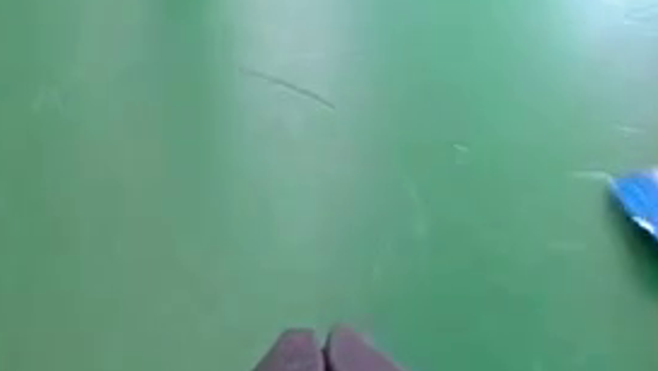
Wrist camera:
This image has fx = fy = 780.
### Between the spot at (497,167) and the spot at (606,27), which is further from where the shot was taken? Reply in plain English.
Of the spot at (606,27) and the spot at (497,167), the more distant from the viewpoint is the spot at (606,27).

### the spot at (509,177) further than 600 mm from cam
Yes or no?
No

### Work out how far the spot at (177,239) is from the camera's viewpoint. A rough figure will do. Reply in plain English.
From the viewpoint of this photo, the spot at (177,239) is 205 mm away.

### In three-dimensional space, how far apart are the spot at (497,167) and the spot at (179,27)? A rough figure will do. Reply in plain English.
In the real scene, the spot at (497,167) and the spot at (179,27) are separated by 113 mm, point to point.

### How far is it from the spot at (512,336) over to the spot at (177,239)? A rough figure will do. Reply in plain English.
Going straight from the spot at (512,336) to the spot at (177,239) covers 88 mm.

### In this picture, how far from the camera is the spot at (206,133)? A rough figure will do. Reply in plain English.
The range from the camera to the spot at (206,133) is 230 mm.

